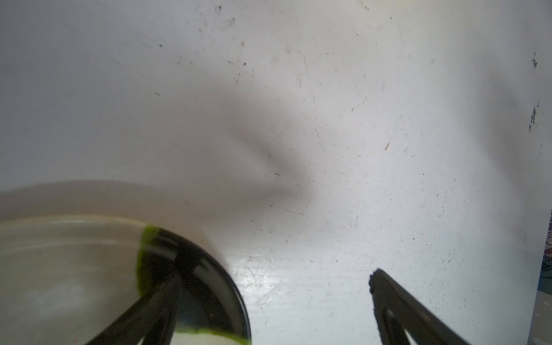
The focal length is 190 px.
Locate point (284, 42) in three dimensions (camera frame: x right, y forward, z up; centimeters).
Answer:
(0.6, 11.9, 7.2)

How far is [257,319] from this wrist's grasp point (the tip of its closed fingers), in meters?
0.051

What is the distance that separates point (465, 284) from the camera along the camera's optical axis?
26.9 cm

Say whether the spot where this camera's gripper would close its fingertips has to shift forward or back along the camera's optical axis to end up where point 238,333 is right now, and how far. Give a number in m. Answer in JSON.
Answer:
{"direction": "forward", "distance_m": 0.022}

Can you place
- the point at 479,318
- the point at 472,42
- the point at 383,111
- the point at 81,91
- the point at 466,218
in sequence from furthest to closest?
the point at 479,318
the point at 466,218
the point at 472,42
the point at 383,111
the point at 81,91

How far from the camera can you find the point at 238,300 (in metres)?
0.115

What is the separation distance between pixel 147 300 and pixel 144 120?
0.070 meters

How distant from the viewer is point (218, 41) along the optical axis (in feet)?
0.333

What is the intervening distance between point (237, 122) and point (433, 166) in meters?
0.217

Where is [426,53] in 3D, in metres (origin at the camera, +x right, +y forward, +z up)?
(0.149, 0.189, 0.105)

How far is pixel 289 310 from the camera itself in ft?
0.443

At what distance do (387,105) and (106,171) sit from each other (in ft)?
0.643

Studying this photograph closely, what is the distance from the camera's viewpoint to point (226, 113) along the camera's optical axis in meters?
0.105

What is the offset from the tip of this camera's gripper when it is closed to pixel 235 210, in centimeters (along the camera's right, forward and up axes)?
(-2.2, 1.8, 2.8)

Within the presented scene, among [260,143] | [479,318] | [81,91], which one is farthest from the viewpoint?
[479,318]

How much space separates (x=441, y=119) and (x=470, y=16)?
0.413 feet

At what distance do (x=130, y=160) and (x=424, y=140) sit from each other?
245 mm

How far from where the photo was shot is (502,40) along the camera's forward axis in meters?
0.273

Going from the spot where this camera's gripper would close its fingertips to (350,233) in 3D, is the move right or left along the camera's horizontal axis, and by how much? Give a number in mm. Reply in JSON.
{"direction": "right", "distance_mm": 62}

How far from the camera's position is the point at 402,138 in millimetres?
180

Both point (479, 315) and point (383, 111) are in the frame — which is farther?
point (479, 315)

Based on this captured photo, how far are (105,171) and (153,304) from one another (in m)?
0.055

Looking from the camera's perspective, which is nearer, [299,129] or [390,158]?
[299,129]

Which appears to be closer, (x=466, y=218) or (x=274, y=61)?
(x=274, y=61)

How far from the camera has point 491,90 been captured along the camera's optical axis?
0.873ft

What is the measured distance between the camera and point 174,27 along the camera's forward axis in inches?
3.62

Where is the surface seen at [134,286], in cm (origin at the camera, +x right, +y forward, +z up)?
(-6.7, 9.2, -5.3)
